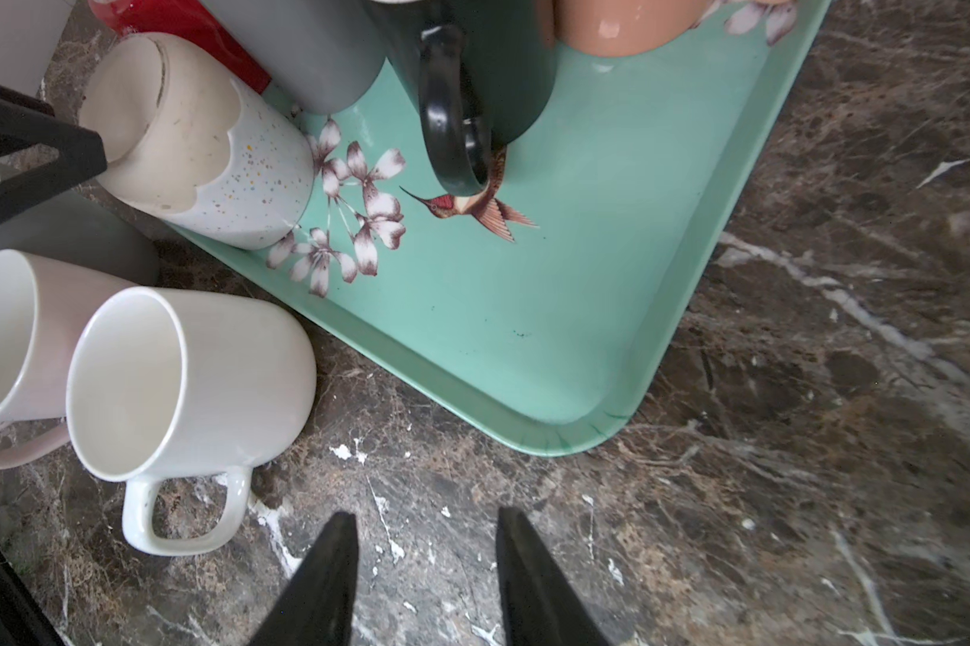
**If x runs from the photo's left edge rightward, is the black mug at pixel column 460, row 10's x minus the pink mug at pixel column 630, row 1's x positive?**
No

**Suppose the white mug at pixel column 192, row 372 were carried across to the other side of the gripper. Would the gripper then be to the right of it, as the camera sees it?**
No

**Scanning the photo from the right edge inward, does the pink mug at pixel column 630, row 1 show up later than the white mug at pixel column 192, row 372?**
No

